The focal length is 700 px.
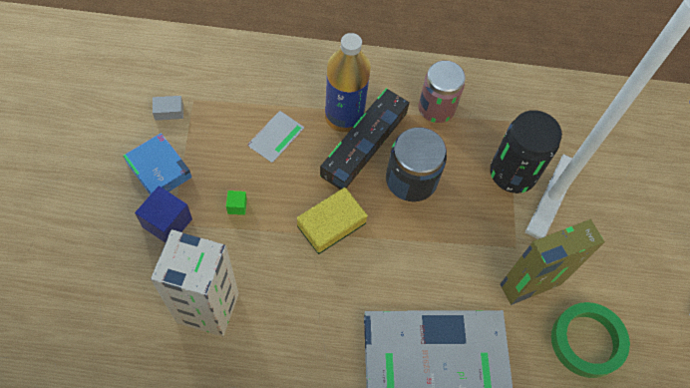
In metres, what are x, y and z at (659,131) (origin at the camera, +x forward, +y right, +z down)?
(1.215, 0.538, -0.107)

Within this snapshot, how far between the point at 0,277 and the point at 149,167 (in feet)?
0.900

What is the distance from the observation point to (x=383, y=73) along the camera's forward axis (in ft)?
4.065

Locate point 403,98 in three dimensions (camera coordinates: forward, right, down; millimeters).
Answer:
(1218, 101, -165)

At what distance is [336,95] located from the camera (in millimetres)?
1092

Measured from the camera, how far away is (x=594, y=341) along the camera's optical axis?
1043 millimetres

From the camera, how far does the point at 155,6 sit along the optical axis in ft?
7.504

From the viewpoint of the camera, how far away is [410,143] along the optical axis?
106.1 centimetres

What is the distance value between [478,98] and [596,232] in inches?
14.97

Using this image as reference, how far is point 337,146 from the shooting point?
1.125m

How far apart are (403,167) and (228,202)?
0.274 m

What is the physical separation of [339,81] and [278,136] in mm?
168

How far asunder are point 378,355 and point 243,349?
0.195 m

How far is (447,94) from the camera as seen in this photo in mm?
1121

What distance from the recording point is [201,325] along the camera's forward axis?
38.95 inches

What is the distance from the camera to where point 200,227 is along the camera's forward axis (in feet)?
3.577

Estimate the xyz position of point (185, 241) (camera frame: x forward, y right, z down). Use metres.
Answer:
(0.872, -0.199, 0.060)
